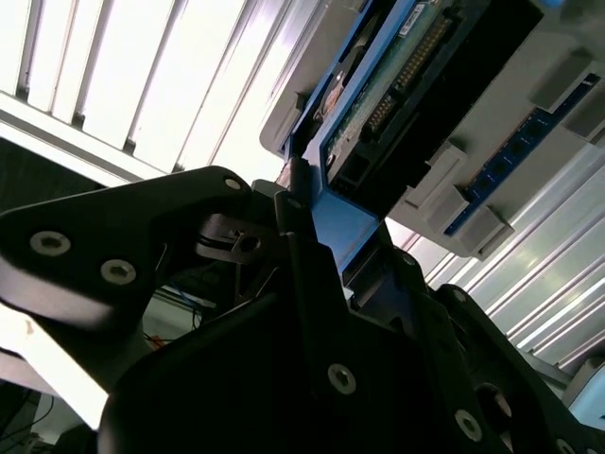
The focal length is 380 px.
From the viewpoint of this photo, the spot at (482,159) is 11 in away.
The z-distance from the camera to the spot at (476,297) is 14 in.
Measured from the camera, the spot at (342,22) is 9 in away.
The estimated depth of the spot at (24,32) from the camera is 10 in.
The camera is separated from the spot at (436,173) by 11 in.
